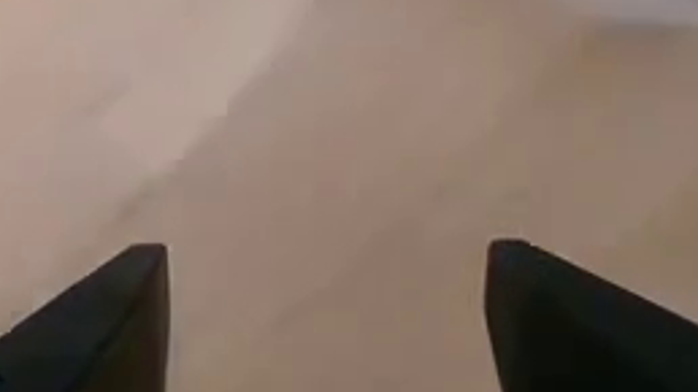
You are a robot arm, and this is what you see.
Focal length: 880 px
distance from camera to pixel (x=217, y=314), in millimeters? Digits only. 327
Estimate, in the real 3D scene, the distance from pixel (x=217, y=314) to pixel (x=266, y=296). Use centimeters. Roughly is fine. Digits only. 2
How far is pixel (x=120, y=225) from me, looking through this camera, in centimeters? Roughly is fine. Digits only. 32
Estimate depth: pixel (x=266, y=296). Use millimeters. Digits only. 327
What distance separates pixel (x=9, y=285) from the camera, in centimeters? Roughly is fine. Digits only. 32
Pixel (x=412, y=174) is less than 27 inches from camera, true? Yes
